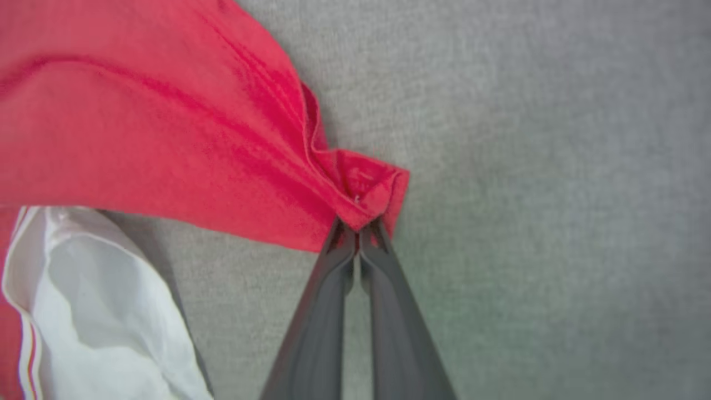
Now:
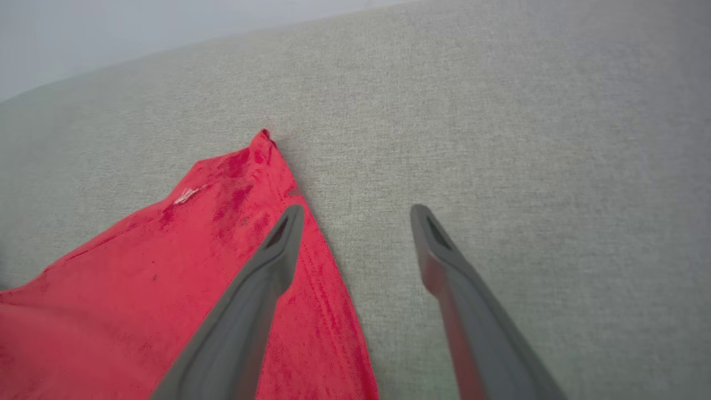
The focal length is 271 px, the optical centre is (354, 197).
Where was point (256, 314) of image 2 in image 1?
on the gripper
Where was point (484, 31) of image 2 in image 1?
out of view
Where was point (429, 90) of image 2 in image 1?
out of view
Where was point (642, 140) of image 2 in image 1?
out of view
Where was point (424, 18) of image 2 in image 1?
out of view
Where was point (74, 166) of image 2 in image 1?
out of view
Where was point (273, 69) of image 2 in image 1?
out of view
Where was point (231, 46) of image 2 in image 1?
out of view
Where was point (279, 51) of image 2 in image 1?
out of view
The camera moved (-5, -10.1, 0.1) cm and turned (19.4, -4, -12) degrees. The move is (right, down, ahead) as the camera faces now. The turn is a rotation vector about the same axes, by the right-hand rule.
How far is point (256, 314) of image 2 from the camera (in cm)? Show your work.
Match in image 1: it moves with the camera, so can't triangulate
Estimated depth ≈ 6.5 cm
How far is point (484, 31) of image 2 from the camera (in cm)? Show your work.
Match in image 1: out of view, so can't triangulate
Estimated depth ≈ 22.5 cm
